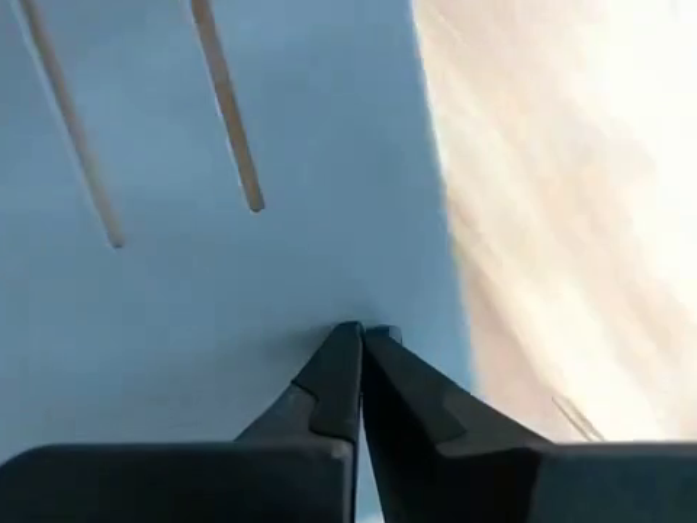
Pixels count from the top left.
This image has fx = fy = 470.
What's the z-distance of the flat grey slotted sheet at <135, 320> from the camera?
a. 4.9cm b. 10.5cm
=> b
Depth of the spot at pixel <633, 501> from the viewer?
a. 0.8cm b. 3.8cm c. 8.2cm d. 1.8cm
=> b
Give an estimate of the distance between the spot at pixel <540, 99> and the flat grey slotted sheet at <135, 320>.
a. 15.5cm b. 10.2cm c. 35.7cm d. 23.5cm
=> b
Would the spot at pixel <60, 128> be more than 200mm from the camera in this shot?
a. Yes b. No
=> b
